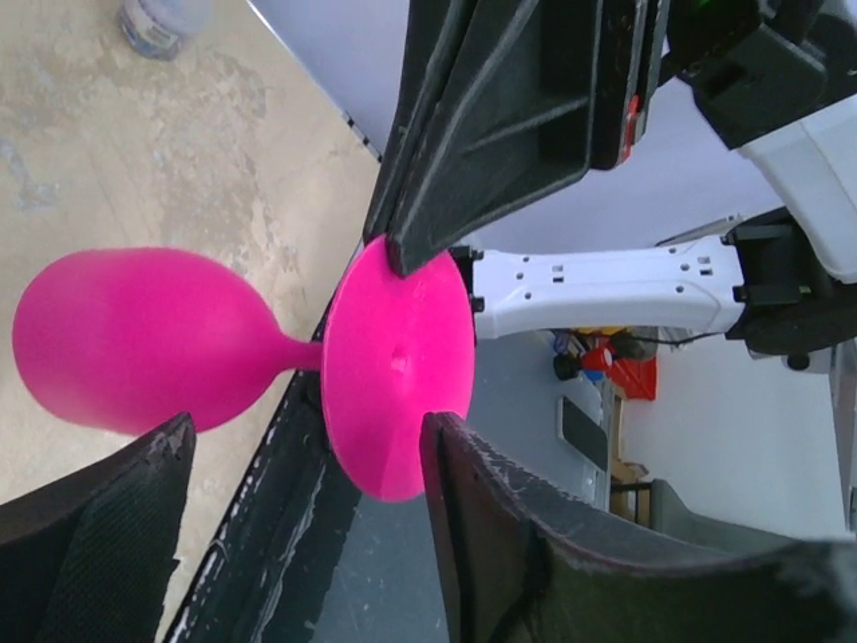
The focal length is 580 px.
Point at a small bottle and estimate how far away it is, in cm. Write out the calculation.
Pixel: (169, 30)
Edge pixels: (122, 30), (200, 30)
Apparent size = 200 − 122 = 78 px
Physical size ≈ 6.5 cm
Depth = focal length × physical size ÷ apparent size = 580 × 6.5 ÷ 78 = 48.3 cm
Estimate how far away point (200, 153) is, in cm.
51.1
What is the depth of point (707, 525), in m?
2.160
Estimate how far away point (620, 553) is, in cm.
6.4
